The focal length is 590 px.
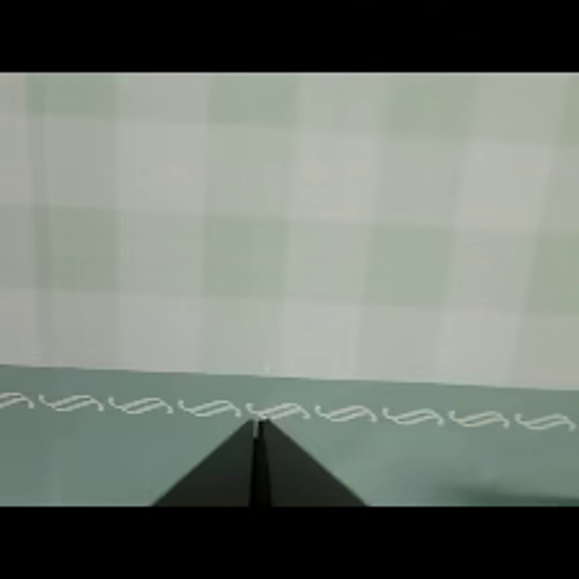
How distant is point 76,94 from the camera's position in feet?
0.909

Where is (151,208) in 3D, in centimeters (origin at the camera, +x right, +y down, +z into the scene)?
(-5.0, -5.6, 29.4)

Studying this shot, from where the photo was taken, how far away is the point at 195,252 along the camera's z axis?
0.987 ft

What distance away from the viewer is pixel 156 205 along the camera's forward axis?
0.294 m

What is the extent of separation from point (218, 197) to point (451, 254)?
12.3cm

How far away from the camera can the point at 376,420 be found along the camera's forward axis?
1.070 ft

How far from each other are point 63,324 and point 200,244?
0.083 m

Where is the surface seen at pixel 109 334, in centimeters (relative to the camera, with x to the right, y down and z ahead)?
(-7.4, 0.7, 31.1)

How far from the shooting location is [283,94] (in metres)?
0.280

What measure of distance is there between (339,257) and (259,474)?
15.5cm

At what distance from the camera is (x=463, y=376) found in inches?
12.69

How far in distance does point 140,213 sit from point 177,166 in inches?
1.15

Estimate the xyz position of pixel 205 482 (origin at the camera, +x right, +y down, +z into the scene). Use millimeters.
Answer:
(-11, 39, 142)

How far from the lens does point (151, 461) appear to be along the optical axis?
32.7 centimetres

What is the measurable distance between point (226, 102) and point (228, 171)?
1.26 inches

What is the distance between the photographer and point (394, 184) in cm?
29.4

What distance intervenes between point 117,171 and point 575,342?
0.255 meters

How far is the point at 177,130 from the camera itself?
28.3 centimetres
